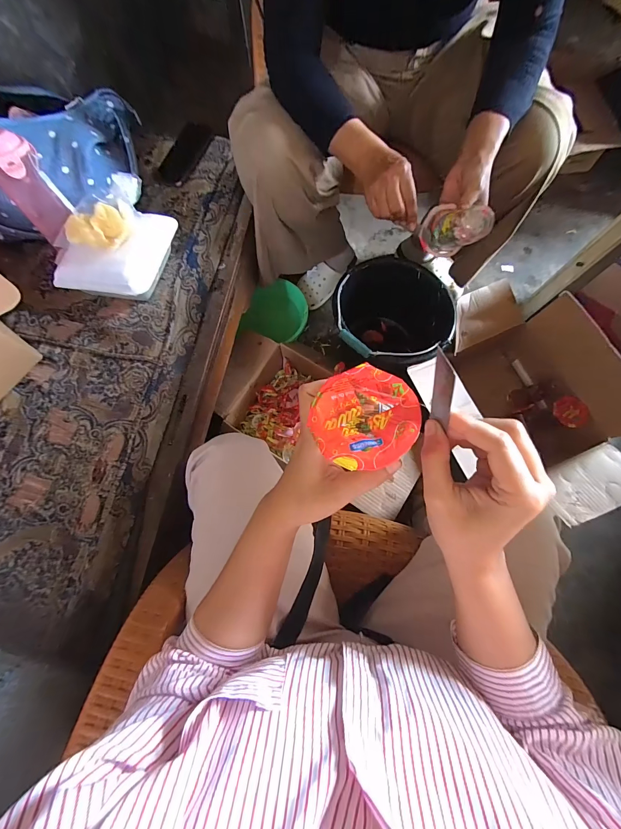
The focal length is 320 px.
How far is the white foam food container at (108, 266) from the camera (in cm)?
57.5
